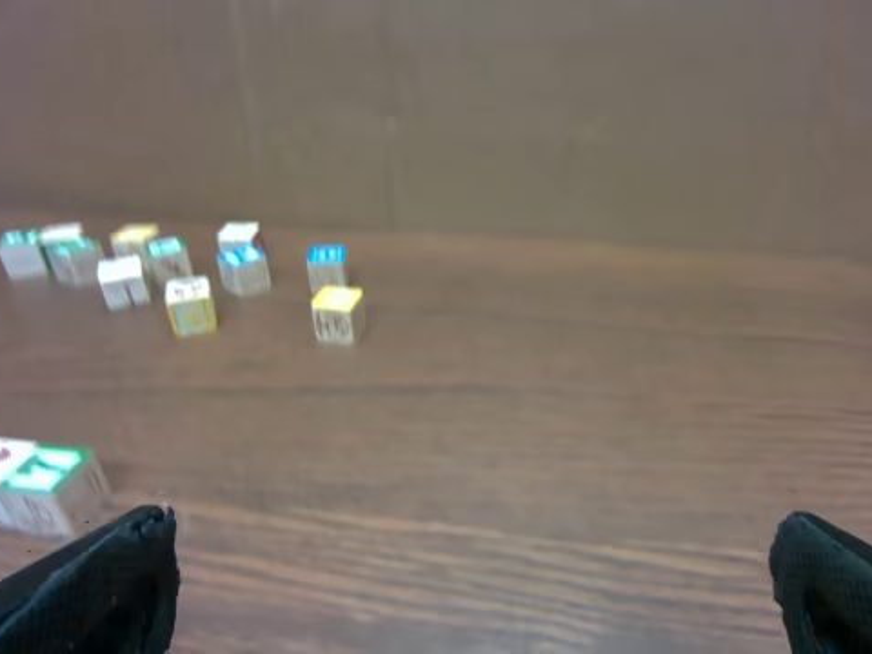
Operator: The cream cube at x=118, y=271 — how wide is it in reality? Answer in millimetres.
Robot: I'd estimate 32 millimetres.
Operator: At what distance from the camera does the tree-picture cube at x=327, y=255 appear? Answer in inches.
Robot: That's 19 inches.
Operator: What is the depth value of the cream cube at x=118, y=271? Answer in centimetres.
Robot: 47 centimetres.
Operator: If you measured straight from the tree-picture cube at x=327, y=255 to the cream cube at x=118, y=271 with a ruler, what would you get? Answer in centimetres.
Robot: Somewhere around 16 centimetres.
